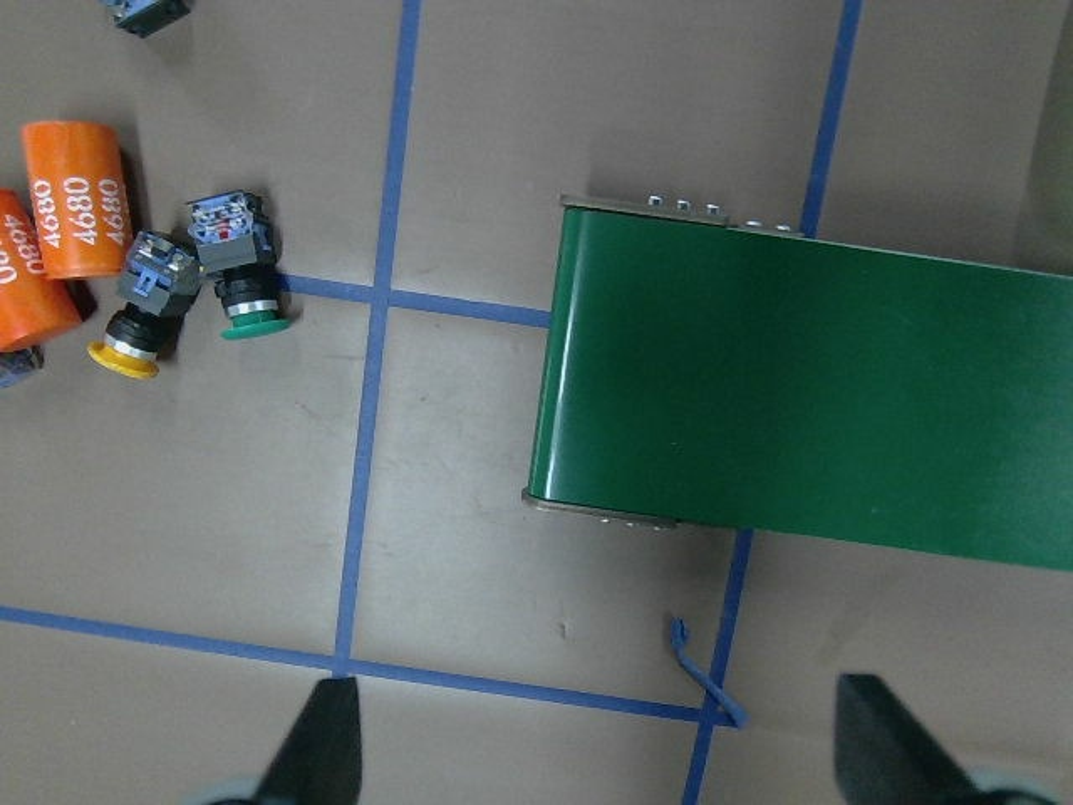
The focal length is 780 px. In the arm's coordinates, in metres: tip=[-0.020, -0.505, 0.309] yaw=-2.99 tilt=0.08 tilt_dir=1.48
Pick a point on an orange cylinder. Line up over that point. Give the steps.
Orange cylinder: pixel (72, 155)
Going straight down, the gripper lands at: (574, 433)
Offset right in the picture ≈ -0.262 m
Offset up in the picture ≈ 0.144 m
Picture right, in the arm's axes = (cos(yaw), sin(yaw)) = (cos(-2.99), sin(-2.99)) = (-0.989, -0.151)
Picture up, in the arm's axes = (-sin(yaw), cos(yaw)) = (0.151, -0.989)
Move = offset right × picture right + offset up × picture up = -0.262 × (-0.989, -0.151) + 0.144 × (0.151, -0.989) = (0.281, -0.103) m
New position = tip + move = (-0.020, -0.505) + (0.281, -0.103) = (0.261, -0.608) m
Distance to move = √(0.281² + (-0.103)²) = 0.299 m
Already lined up (within 0.02 m)? 0.299 ≥ 0.02, so no
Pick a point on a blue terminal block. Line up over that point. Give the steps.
Blue terminal block: pixel (232, 233)
Going straight down, the gripper lands at: (574, 433)
Offset right in the picture ≈ -0.186 m
Offset up in the picture ≈ 0.103 m
Picture right, in the arm's axes = (cos(yaw), sin(yaw)) = (cos(-2.99), sin(-2.99)) = (-0.989, -0.151)
Picture up, in the arm's axes = (-sin(yaw), cos(yaw)) = (0.151, -0.989)
Move = offset right × picture right + offset up × picture up = -0.186 × (-0.989, -0.151) + 0.103 × (0.151, -0.989) = (0.200, -0.074) m
New position = tip + move = (-0.020, -0.505) + (0.200, -0.074) = (0.180, -0.579) m
Distance to move = √(0.200² + (-0.074)²) = 0.213 m
Already lined up (within 0.02 m)? 0.213 ≥ 0.02, so no
